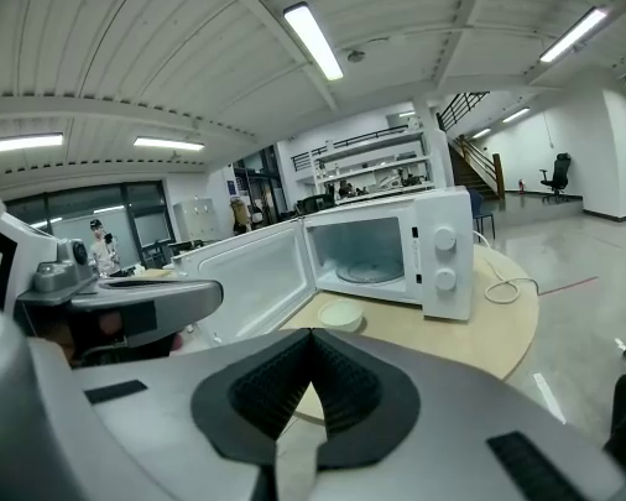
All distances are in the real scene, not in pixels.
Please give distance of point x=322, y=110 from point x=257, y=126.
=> Roughly 133.4 cm.
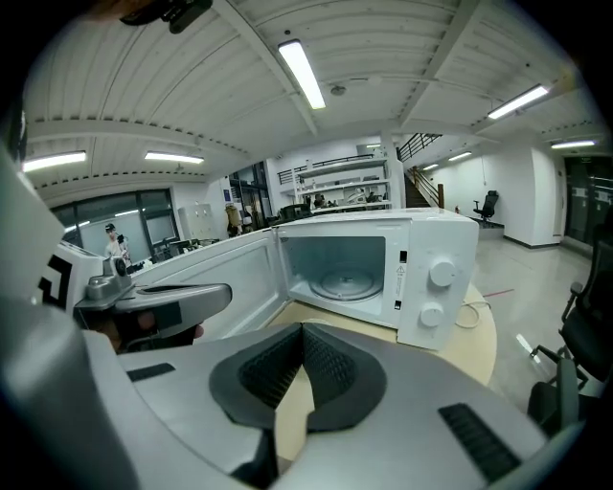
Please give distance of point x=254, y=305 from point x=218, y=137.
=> Roughly 346.6 cm.
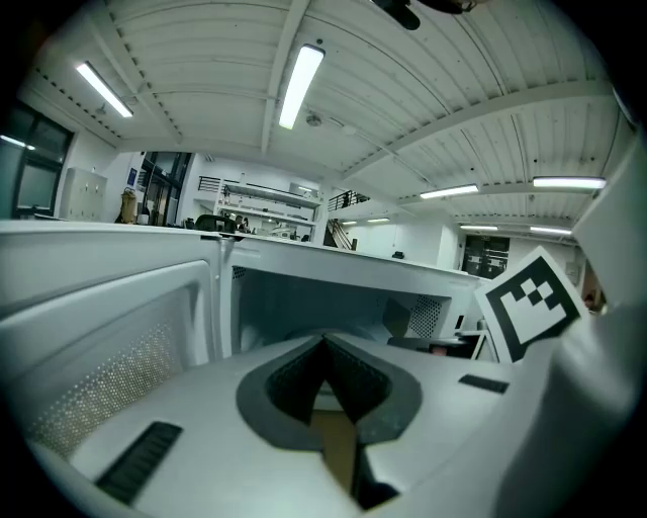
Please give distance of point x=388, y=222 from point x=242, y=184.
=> Roughly 442.0 cm.
